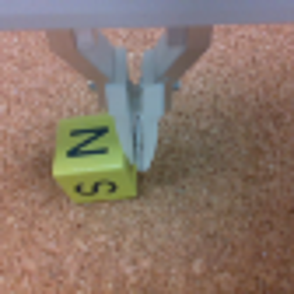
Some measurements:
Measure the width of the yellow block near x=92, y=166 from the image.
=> About 1.4 in, judging by the image.
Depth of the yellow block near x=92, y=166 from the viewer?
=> Somewhere near 6.7 in.
